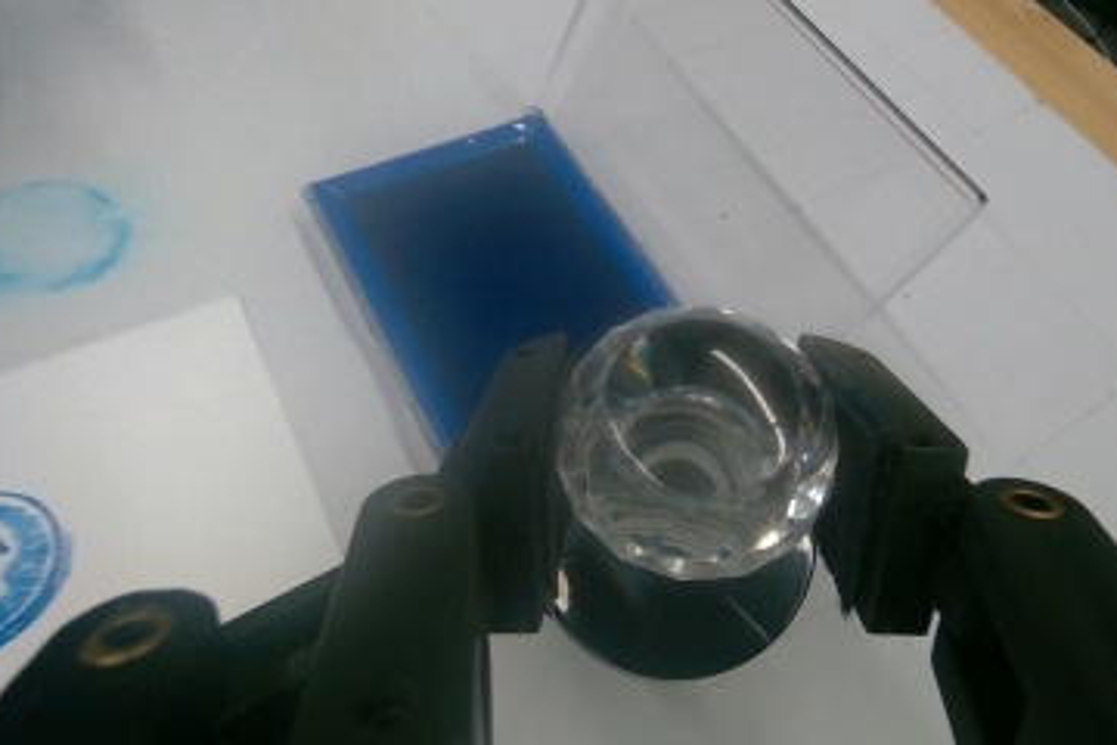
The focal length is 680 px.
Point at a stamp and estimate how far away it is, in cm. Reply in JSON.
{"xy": [20, 541], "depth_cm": 17.0}
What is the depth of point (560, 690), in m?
0.171
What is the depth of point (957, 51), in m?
0.324
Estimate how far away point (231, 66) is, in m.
0.255
